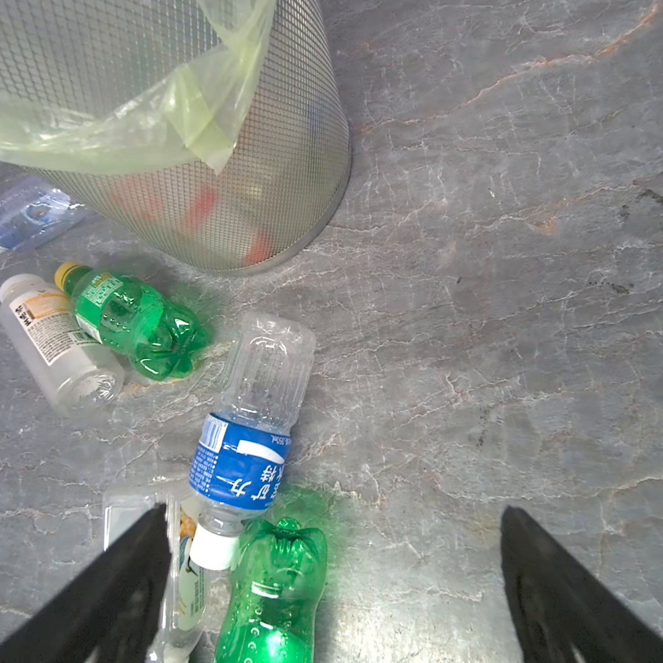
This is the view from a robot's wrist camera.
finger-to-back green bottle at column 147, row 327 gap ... 258 mm
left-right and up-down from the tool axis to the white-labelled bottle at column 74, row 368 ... 210 mm to the left, then 94 mm down
